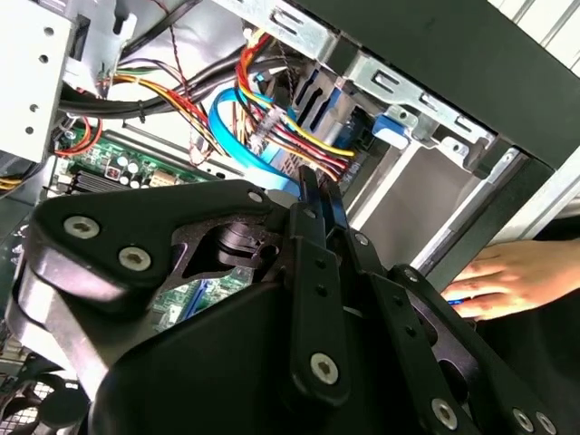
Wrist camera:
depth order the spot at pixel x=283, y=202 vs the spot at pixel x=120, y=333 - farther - The spot at pixel x=283, y=202
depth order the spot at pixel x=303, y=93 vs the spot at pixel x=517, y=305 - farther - The spot at pixel x=517, y=305
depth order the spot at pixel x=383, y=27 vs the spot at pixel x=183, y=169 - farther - The spot at pixel x=183, y=169
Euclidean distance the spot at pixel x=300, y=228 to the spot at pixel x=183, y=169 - 24.0 cm
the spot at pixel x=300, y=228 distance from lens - 11.3 cm
